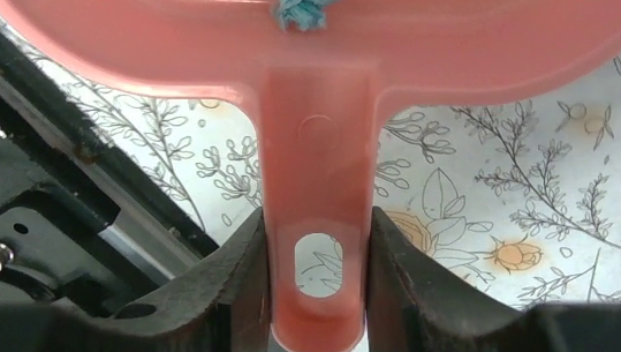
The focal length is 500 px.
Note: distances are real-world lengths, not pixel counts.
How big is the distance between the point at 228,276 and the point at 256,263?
13 mm

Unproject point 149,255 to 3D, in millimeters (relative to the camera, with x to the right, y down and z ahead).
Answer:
(-73, 36, 230)

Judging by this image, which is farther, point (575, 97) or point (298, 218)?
point (575, 97)

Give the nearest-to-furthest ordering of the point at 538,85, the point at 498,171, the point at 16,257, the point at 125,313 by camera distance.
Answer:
the point at 125,313 → the point at 538,85 → the point at 498,171 → the point at 16,257

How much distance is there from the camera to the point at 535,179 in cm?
18.9

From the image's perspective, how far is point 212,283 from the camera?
0.292ft

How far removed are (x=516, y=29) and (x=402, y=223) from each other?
0.110 meters

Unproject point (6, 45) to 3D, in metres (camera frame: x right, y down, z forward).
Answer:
(-0.110, -0.047, 0.179)

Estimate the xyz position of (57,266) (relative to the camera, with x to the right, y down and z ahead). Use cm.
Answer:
(-11.4, 4.0, 22.7)

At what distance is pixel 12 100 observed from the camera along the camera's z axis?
0.198 m

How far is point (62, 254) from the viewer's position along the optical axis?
0.222 metres

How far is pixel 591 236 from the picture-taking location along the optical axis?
0.204 m

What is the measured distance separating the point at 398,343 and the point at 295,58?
0.064m

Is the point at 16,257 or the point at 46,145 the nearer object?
the point at 46,145

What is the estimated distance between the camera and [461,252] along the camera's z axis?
8.45 inches

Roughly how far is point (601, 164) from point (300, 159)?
13.0 cm

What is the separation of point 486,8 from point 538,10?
12 mm

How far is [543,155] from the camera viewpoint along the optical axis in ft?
0.596

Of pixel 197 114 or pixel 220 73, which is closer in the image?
pixel 220 73

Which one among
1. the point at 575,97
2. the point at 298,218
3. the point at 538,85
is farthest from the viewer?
the point at 575,97

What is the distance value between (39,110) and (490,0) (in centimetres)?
17.9

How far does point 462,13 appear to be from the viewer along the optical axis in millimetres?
118

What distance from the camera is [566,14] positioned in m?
0.105
